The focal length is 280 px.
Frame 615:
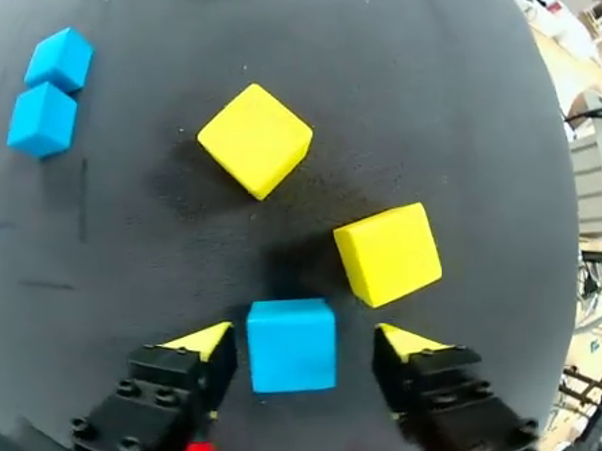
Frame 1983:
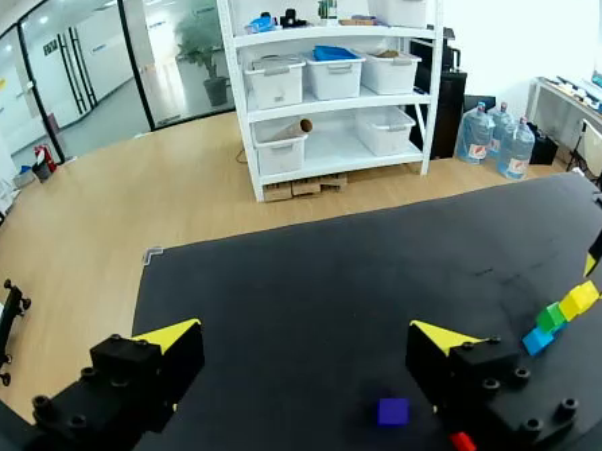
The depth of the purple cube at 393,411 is 23.2 centimeters.
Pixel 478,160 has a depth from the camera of 183.8 centimeters.
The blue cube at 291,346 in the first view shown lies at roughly 9.2 centimeters from the camera.
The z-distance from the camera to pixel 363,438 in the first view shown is 12.1 centimeters.
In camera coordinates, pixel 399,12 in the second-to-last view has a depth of 13.2 centimeters.
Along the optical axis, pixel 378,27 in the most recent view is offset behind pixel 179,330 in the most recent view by 102.1 centimeters.
